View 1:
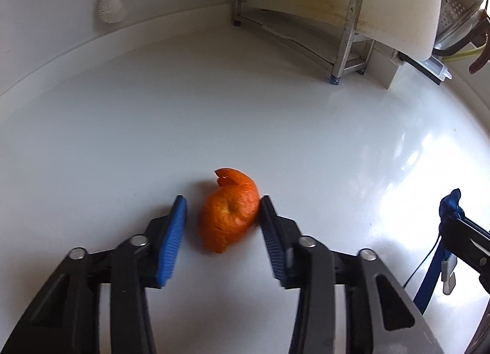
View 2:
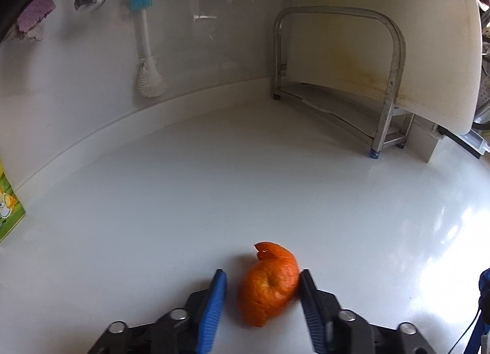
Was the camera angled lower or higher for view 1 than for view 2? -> lower
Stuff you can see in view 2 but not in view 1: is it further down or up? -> up
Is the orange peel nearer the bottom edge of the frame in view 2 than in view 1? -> yes
